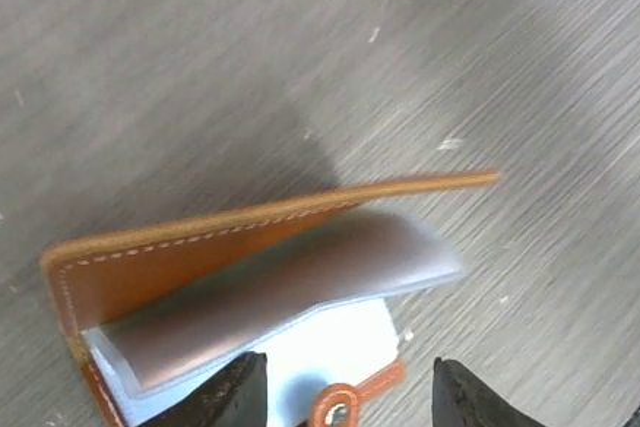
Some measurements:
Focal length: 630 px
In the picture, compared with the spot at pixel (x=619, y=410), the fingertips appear higher.
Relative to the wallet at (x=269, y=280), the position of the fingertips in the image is lower.
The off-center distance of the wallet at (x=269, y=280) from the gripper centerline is 2 centimetres left.
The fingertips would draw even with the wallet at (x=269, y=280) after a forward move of 3 centimetres.
